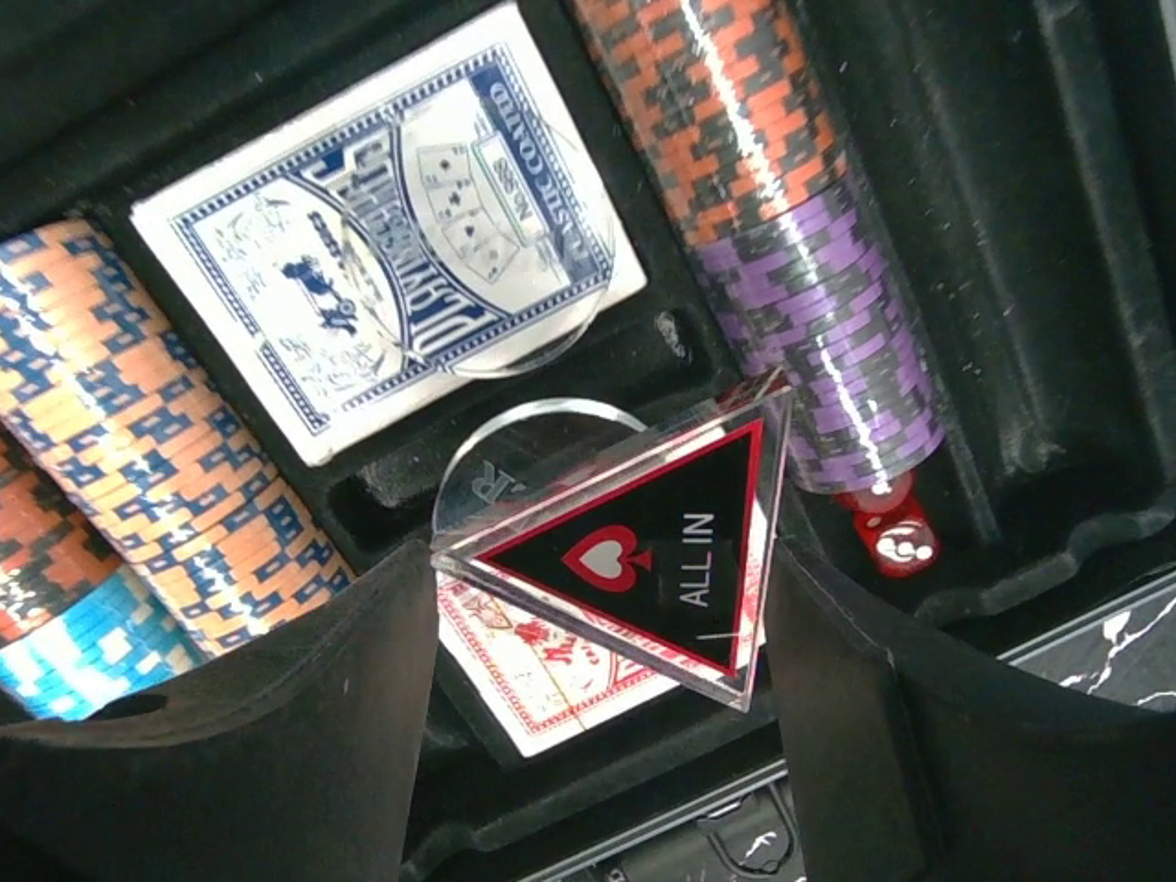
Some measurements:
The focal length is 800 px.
Is the width of the blue deck above 0.03 metres? Return JSON.

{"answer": true}

What's the overall length of the blue deck, in metres? Return JSON.

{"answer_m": 0.091}

Estimate how far from the lens the blue deck is. I need it in metres. Return JSON.

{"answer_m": 0.169}

